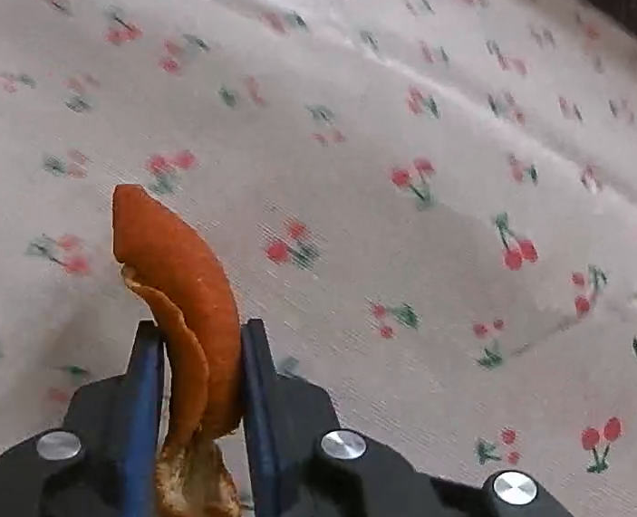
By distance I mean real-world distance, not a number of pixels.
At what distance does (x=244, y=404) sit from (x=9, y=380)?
7.0cm

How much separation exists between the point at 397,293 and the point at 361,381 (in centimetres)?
2.7

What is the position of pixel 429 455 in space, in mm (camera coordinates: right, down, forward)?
(30, 50, 136)

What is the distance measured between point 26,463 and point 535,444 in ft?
0.414

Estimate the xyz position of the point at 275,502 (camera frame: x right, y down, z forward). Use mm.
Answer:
(-5, 35, 75)

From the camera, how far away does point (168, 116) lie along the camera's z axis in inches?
6.78

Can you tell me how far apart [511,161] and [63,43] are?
0.168m

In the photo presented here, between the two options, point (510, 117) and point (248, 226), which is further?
point (510, 117)

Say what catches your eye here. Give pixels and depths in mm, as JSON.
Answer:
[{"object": "cherry-print cloth", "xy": [394, 58], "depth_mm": 194}]

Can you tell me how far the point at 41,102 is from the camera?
0.562 ft

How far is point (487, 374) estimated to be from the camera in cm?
14.8

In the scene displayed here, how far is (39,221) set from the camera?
151 mm

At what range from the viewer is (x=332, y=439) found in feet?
0.285

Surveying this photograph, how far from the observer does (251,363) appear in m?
0.109

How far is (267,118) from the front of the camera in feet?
0.571

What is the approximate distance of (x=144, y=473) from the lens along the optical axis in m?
0.079

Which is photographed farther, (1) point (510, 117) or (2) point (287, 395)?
(1) point (510, 117)

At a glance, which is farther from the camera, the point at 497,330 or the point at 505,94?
the point at 505,94
